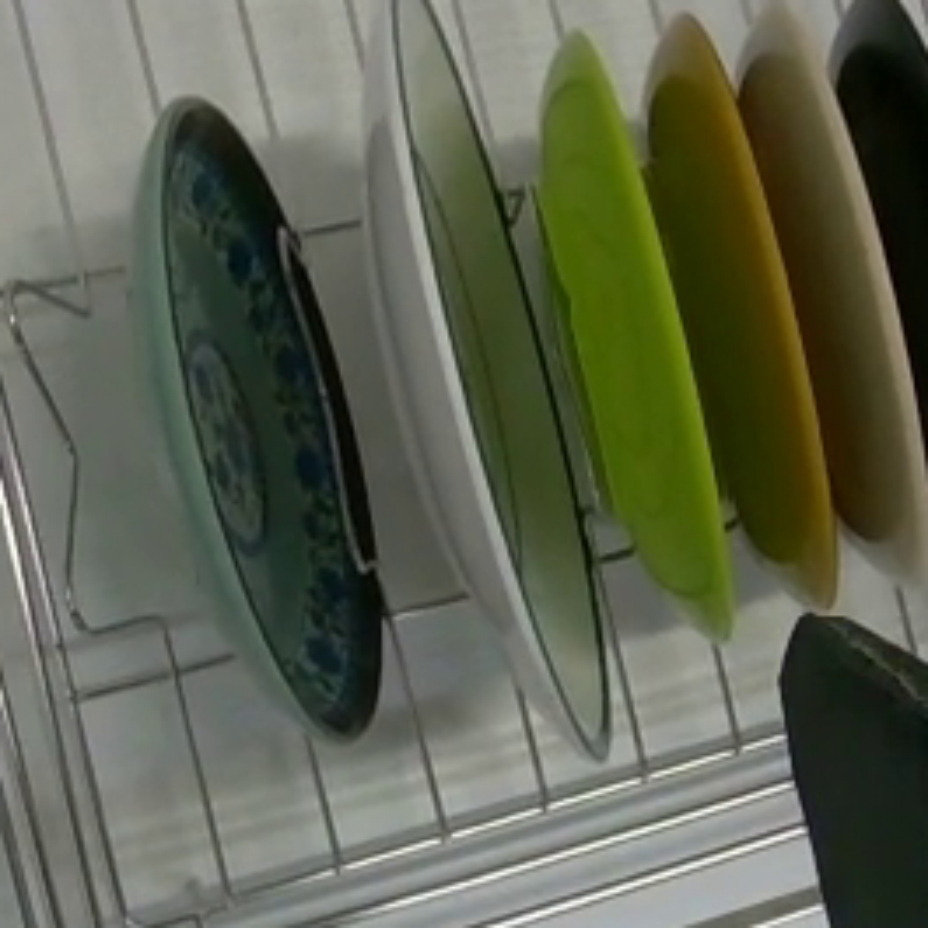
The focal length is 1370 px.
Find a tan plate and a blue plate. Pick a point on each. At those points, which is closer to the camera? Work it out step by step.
Tan plate: pixel (817, 197), depth ≈ 28.2 cm
Blue plate: pixel (243, 369), depth ≈ 34.7 cm
Depths: 28.2 < 34.7
Closer to the camera: tan plate
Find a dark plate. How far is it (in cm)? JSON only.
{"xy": [905, 124], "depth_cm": 30.6}
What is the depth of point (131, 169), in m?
0.388
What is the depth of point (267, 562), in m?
0.323
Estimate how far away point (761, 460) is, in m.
0.280
